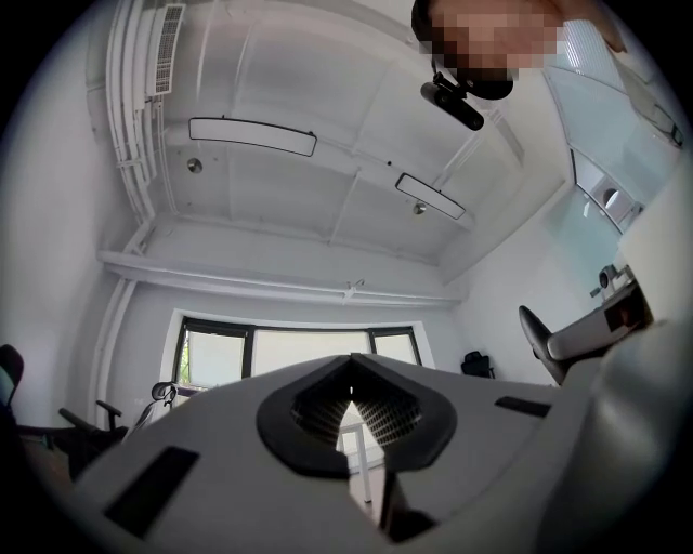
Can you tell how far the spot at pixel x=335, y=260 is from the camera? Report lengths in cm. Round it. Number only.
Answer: 245
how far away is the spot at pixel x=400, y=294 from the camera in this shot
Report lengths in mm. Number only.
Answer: 2060
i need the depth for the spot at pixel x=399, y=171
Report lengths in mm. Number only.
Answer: 1968
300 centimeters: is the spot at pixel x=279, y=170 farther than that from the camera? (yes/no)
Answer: No.
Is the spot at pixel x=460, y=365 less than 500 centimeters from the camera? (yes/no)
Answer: Yes.
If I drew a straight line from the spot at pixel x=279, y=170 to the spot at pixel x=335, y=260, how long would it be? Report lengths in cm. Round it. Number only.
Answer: 145
